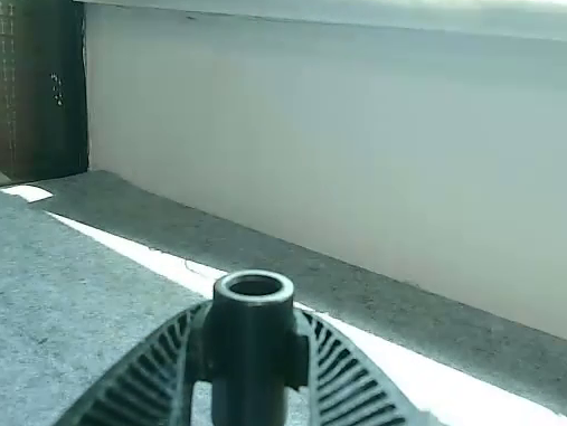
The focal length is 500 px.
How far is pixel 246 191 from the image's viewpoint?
24.22 inches

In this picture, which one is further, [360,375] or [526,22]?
[526,22]

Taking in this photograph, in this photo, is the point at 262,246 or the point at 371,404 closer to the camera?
the point at 371,404

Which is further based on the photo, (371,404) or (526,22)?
(526,22)

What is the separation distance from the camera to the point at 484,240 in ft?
1.52

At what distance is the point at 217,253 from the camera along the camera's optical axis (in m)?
0.54

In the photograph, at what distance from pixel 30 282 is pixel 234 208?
255 mm

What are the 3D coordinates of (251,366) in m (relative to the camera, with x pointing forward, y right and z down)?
(0.114, -0.007, 0.035)

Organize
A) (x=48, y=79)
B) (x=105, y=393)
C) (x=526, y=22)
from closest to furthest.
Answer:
1. (x=105, y=393)
2. (x=526, y=22)
3. (x=48, y=79)

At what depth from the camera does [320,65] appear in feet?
1.70

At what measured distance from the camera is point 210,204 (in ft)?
2.15

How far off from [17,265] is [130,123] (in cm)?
29.4

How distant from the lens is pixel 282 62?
543mm

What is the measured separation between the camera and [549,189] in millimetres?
424

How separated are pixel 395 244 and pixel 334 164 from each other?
10.4 centimetres

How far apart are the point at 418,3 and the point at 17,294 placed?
0.41 meters

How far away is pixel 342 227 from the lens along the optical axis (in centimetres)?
54.8

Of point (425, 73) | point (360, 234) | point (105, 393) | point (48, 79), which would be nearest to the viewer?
point (105, 393)

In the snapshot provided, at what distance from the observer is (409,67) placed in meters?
0.47

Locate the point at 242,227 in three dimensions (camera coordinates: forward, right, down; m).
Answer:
(0.618, -0.051, 0.018)

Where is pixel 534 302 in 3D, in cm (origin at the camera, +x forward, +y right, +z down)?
(45.1, 22.3, 8.0)

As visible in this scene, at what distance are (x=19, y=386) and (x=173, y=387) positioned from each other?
0.939ft

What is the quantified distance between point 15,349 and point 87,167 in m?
0.47
